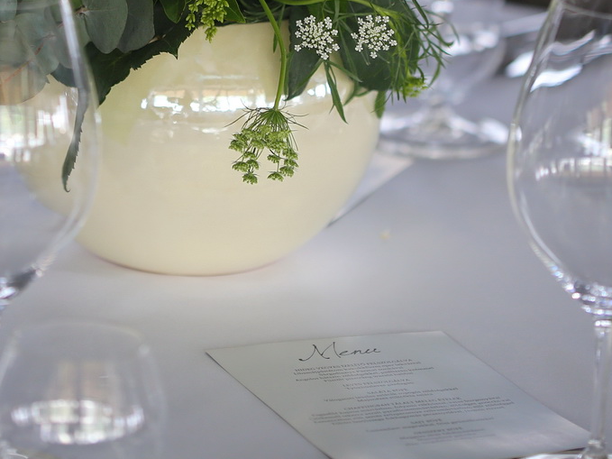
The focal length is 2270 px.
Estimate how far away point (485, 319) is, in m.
1.20
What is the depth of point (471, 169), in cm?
139.3
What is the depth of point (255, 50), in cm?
117.0
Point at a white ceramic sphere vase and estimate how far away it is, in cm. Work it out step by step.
Location: (194, 161)
Edge pixels: (77, 236), (374, 104)
Apparent size = √((374 - 77)² + (236 - 104)²) = 325 px
Real size ≈ 16.9 cm
Depth = focal length × real size / apparent size = 2270 × 16.9 / 325 = 118.0 cm
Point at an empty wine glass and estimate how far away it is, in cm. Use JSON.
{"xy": [455, 74], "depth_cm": 144.8}
